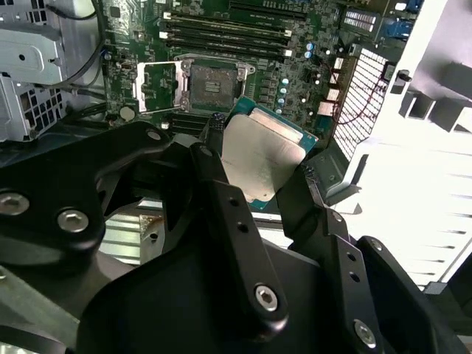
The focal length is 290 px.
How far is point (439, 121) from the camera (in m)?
0.41
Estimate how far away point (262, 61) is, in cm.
36.6
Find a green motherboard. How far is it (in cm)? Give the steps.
Pixel: (182, 58)
Opposite edges: (105, 67), (324, 67)
Apparent size = 324 − 105 = 219 px
True size ≈ 27.9 cm
Depth = focal length × true size / apparent size = 290 × 27.9 / 219 = 36.9 cm
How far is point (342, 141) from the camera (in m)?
0.34
